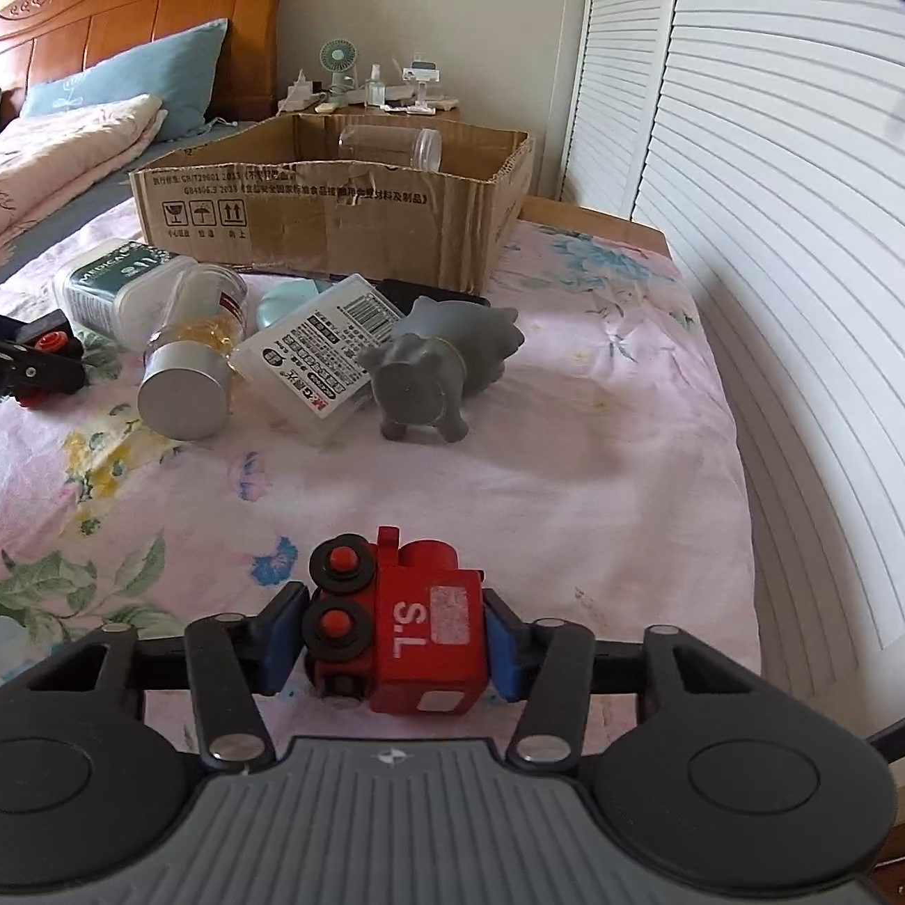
Question: If the red toy's image x-coordinate (increasing rightward) were mistakenly reported using the silver lid's, would the value be too small or too large?
Answer: too small

Question: Within the frame, could more equal-width items be lined up side by side to the right of the silver lid than to its left?
Answer: yes

Question: In a depth map coloured red for near and blue for far, would the red toy be redder than the silver lid?
Answer: yes

Question: If the lens is focused on the red toy, should I tell the photographer to turn the focus farther or nearer to sharpen the silver lid?
Answer: farther

Question: Which side of the image, left or right, is nearer to the white barcode case near 303,365?
Answer: left

